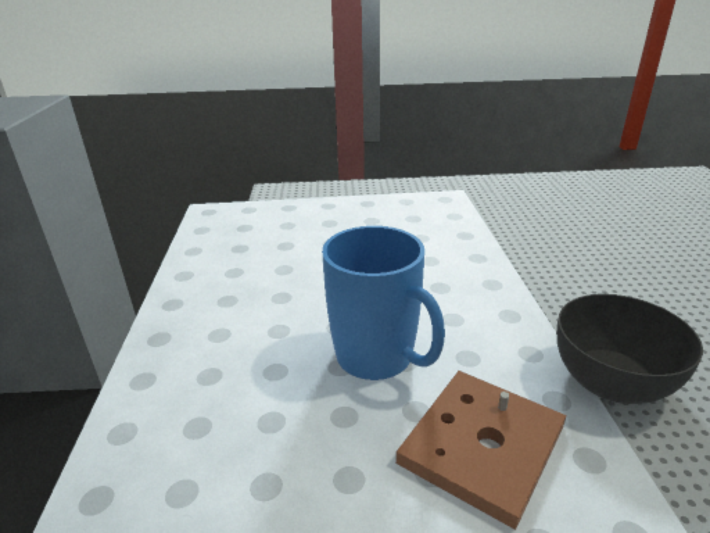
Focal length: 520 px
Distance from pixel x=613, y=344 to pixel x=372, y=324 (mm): 235mm
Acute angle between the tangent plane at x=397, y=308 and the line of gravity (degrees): 1°
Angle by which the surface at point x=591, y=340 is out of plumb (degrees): 40°
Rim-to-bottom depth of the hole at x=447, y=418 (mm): 9mm
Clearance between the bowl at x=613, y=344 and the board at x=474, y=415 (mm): 33mm
